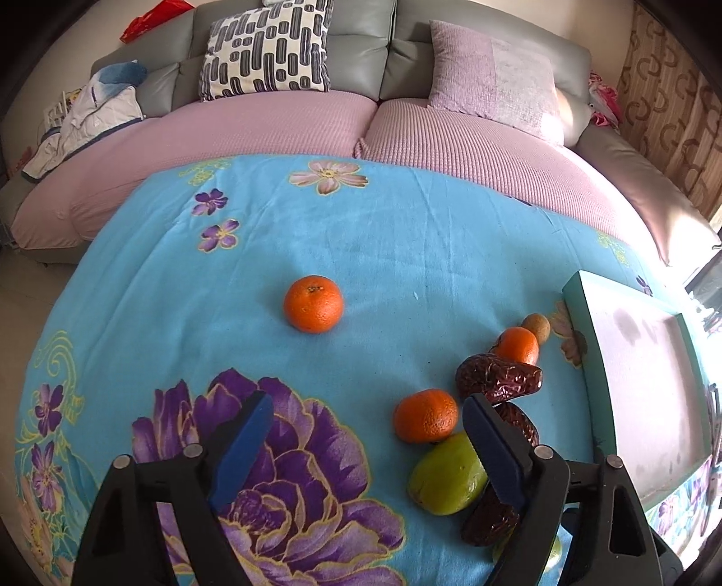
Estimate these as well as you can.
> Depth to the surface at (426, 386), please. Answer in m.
0.171 m.
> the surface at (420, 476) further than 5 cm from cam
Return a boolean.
True
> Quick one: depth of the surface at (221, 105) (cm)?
46.3 cm.
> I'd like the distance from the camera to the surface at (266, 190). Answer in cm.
26.2 cm.
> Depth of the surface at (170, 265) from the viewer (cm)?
19.8 cm.
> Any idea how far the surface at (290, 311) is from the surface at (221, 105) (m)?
0.673 m.
